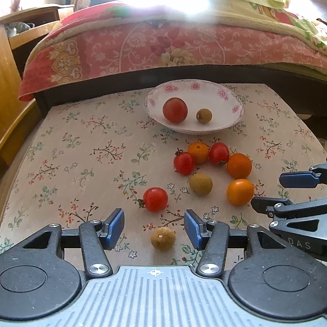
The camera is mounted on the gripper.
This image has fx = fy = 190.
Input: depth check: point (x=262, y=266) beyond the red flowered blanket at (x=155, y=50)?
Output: No
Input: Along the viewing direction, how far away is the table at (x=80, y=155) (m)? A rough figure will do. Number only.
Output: 0.29
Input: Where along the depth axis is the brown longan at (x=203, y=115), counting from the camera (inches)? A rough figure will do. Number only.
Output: 12
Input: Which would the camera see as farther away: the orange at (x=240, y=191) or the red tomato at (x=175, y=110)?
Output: red tomato
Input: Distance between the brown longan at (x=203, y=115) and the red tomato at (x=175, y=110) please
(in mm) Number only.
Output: 52
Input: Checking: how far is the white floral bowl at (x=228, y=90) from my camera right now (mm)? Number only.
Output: 342
